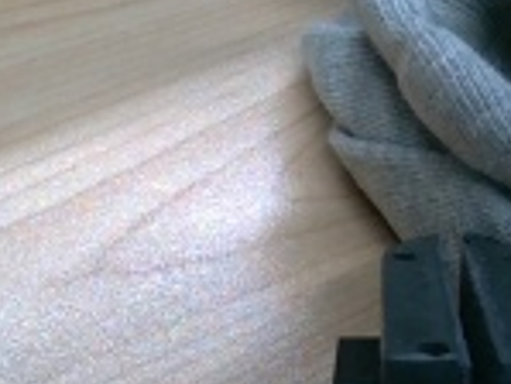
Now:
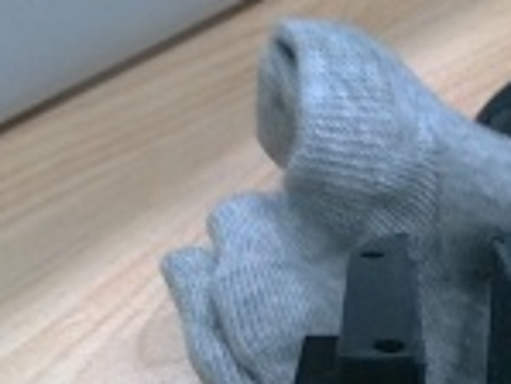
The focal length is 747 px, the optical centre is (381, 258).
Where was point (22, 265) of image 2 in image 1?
[222, 35]
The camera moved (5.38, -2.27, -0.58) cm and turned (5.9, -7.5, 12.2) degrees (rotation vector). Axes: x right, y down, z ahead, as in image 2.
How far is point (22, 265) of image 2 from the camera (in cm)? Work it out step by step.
Same point in image 1: (222, 35)
Lens distortion: small
Without the rotation = (222, 35) rotated by (-5.9, 7.5, -12.2) degrees = (290, 146)
Disparity in x = 290 − 22 = 268 px
Pixels from centre = 290 − 381 = -91 px
Depth = (focal length × move right − pixels from centre × move ahead) / disparity = (747 × 5.38 − (-91) × (-0.58)) / 268 = (4018.86 − 52.78) / 268 = 3966.08 / 268 = 14.8 cm
